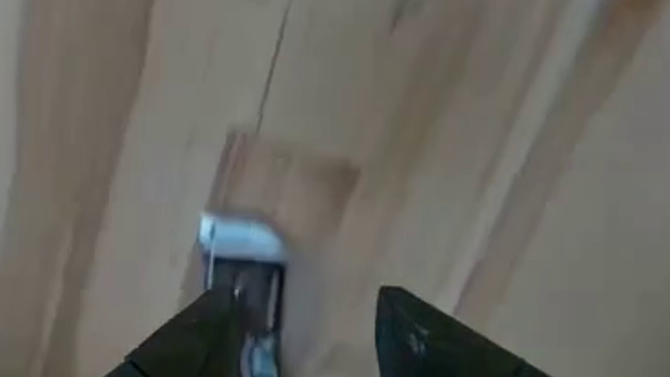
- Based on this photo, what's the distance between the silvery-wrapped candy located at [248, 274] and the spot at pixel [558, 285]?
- 10.1 centimeters.
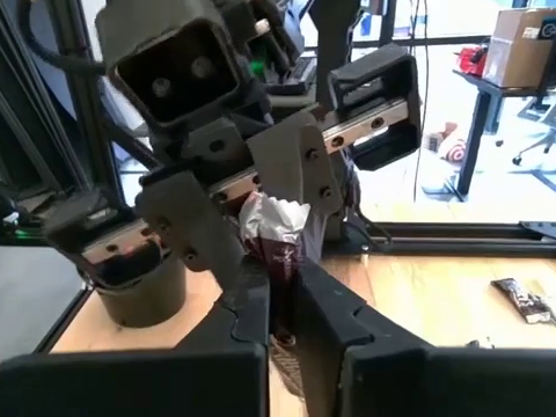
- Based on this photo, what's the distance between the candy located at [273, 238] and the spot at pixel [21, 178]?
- 321.8 centimeters.
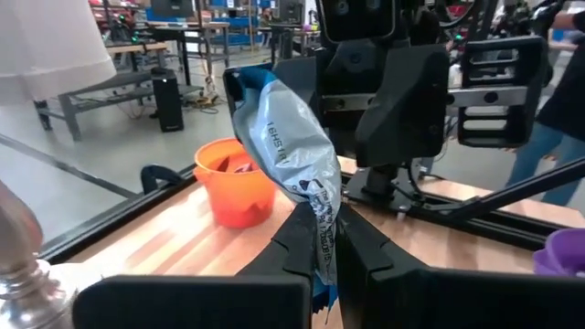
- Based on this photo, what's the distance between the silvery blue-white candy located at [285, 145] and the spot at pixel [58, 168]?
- 324.1 centimeters.
